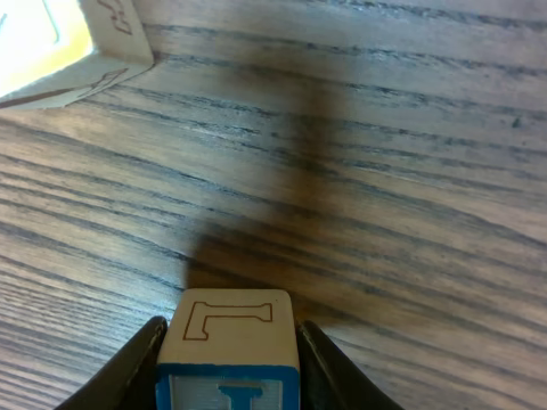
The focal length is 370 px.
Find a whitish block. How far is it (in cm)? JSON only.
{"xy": [227, 359], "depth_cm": 7.4}
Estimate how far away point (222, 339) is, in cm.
8.0
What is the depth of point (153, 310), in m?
0.108
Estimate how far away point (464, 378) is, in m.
0.100
